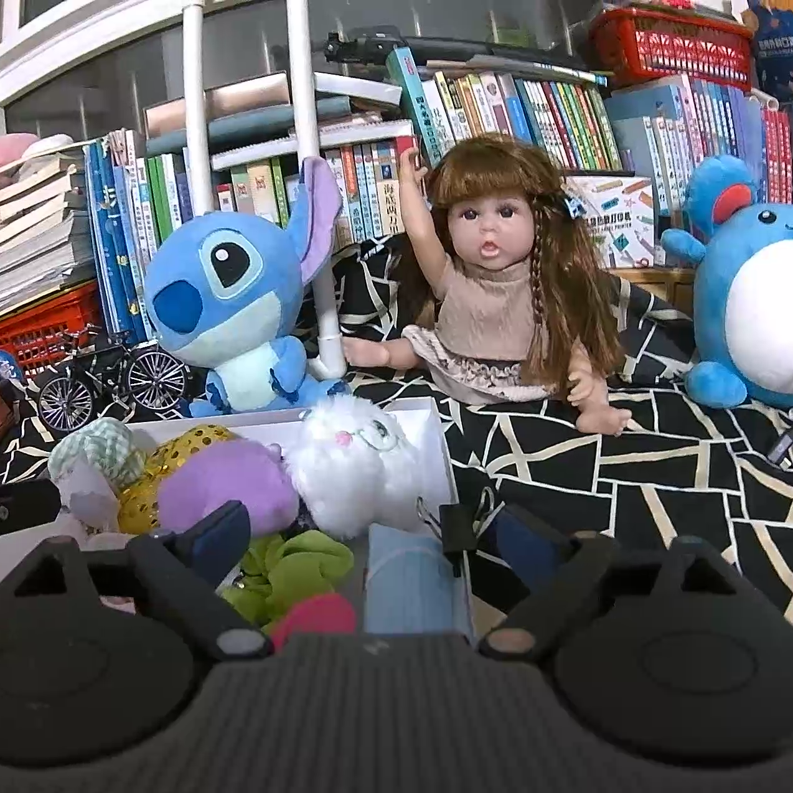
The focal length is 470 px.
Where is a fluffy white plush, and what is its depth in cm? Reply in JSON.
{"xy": [353, 465], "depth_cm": 22.9}
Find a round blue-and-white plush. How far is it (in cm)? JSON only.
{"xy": [741, 307], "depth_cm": 29.0}
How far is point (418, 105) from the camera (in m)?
0.40
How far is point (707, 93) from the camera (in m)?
0.35
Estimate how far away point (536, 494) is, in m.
0.28
